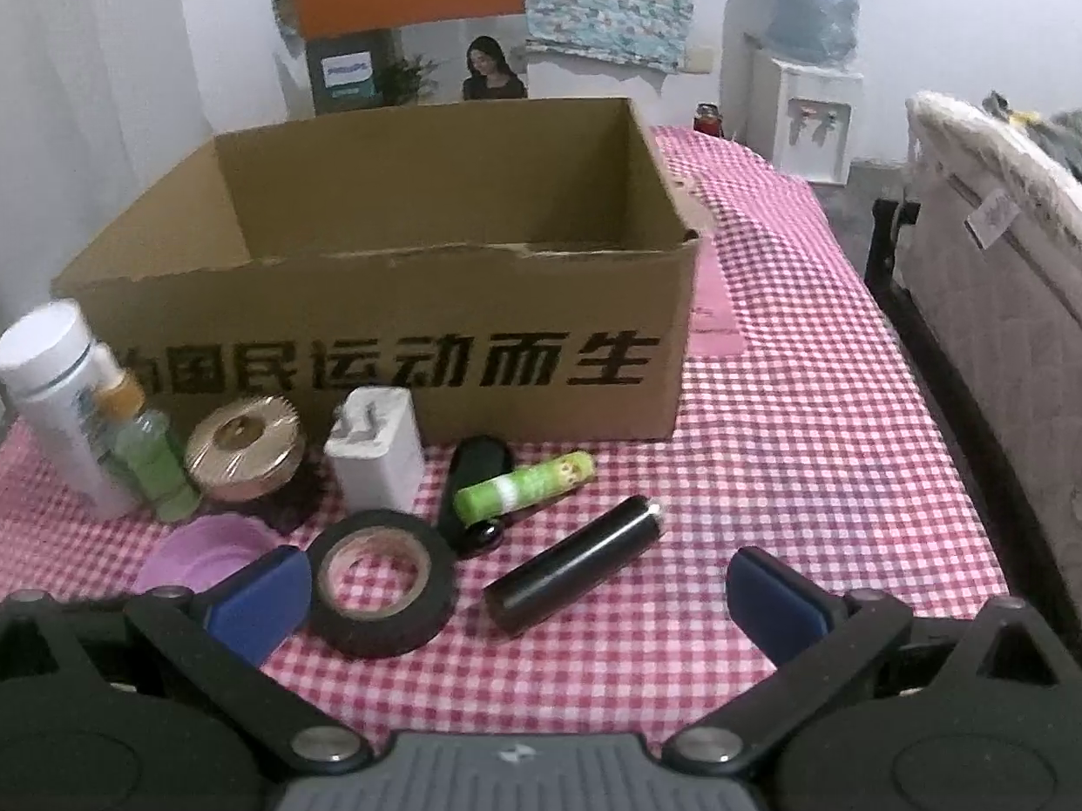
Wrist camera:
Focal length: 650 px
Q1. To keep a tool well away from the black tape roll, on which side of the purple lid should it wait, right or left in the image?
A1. Left.

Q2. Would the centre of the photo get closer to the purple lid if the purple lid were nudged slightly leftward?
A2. No.

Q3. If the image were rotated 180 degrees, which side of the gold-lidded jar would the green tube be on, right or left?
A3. Left.

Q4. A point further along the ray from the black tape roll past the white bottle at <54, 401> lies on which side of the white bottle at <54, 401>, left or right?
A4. Left.

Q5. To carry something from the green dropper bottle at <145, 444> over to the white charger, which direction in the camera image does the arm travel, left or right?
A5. Right.

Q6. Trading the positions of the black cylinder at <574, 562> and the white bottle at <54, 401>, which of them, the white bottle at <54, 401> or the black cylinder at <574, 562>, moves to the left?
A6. The black cylinder.

